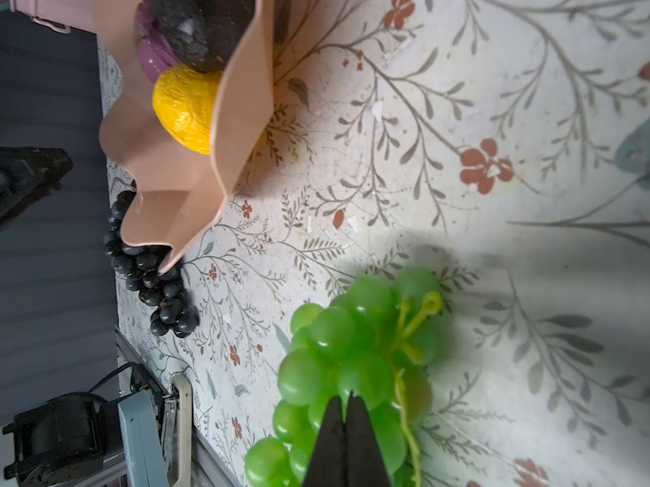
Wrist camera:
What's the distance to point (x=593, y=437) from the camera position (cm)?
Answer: I'd say 9.3 cm.
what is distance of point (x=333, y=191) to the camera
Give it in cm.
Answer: Roughly 17.3 cm from the viewpoint.
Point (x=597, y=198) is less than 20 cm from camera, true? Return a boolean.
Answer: true
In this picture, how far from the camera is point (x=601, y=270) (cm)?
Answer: Around 8.8 cm.
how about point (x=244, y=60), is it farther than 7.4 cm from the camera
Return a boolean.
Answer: true
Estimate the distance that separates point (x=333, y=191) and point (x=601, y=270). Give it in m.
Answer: Estimated: 0.120 m.
